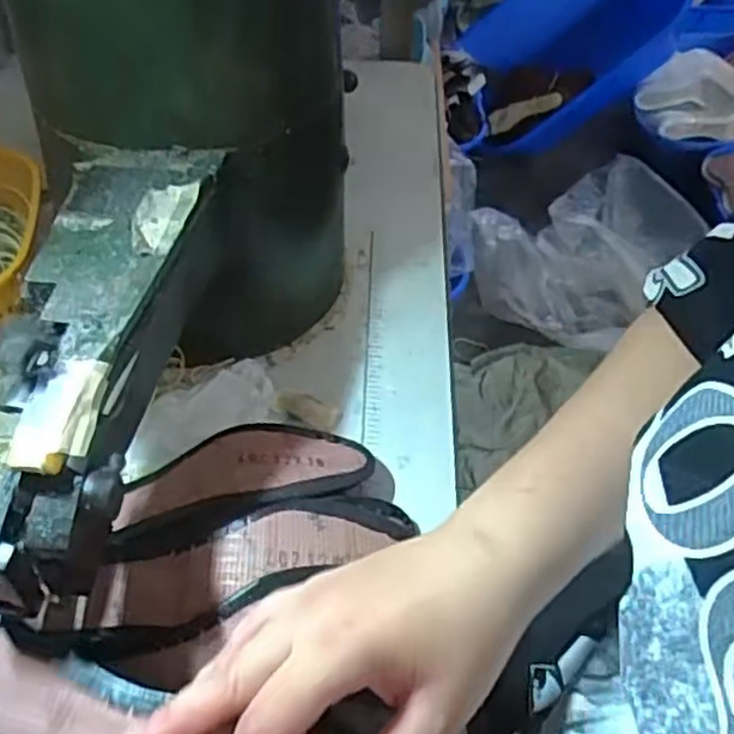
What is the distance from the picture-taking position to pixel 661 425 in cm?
28.5

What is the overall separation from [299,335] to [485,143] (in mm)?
1384

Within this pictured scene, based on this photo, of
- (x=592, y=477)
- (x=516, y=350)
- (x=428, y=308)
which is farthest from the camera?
(x=516, y=350)

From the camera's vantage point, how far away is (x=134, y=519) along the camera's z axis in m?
0.439

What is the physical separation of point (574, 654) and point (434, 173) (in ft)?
1.488

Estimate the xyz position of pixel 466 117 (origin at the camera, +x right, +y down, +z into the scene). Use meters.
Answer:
(0.233, -0.598, 1.764)

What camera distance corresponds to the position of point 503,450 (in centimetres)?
141.7

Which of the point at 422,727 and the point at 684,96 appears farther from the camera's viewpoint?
the point at 684,96

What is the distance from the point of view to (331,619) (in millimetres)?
298

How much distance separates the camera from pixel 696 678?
0.836 feet

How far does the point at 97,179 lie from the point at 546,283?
1.290 metres

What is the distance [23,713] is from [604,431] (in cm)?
28.4

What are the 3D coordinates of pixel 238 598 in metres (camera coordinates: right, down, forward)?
(-0.063, 0.110, 0.360)

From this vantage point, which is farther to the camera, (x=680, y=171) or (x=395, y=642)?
(x=680, y=171)

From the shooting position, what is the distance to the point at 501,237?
5.203 feet

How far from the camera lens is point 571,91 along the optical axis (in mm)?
1721

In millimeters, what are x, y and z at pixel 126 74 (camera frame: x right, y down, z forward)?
(-135, -164, 393)

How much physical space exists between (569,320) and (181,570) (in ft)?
4.326

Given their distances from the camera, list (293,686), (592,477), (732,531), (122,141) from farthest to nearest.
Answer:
(122,141) > (592,477) > (293,686) > (732,531)

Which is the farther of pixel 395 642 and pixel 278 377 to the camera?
pixel 278 377

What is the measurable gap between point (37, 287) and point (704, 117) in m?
1.688

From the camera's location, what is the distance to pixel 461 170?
4.771ft

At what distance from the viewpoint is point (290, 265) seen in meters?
0.578
